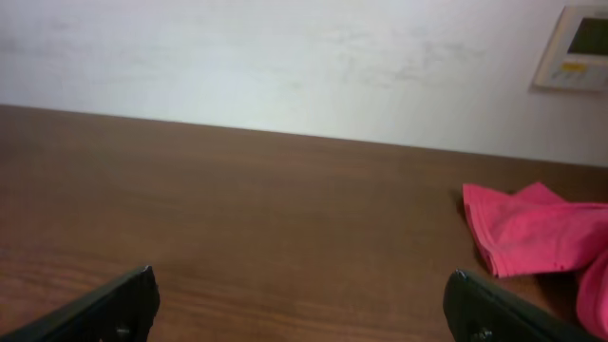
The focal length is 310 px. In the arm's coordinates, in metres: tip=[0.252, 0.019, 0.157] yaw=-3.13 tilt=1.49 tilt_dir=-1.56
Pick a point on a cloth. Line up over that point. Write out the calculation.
Cloth: pixel (539, 233)
Spot straight below the gripper: below the image
Offset right in the image ≈ 0.264 m
Offset up in the image ≈ 0.193 m
Image right, in the arm's axes = (cos(yaw), sin(yaw)) = (cos(-3.13), sin(-3.13)) = (-1.000, -0.012)
Image up, in the arm's axes = (-sin(yaw), cos(yaw)) = (0.012, -1.000)
Move = offset right × image right + offset up × image up = 0.264 × (-1.000, -0.012) + 0.193 × (0.012, -1.000) = (-0.262, -0.196) m
Goal = tip + move = (0.252, 0.019) + (-0.262, -0.196) = (-0.010, -0.177) m
Length of the move = √((-0.262)² + (-0.196)²) = 0.327 m
Lined up before moving (within 0.02 m)? 0.327 ≥ 0.02, so no
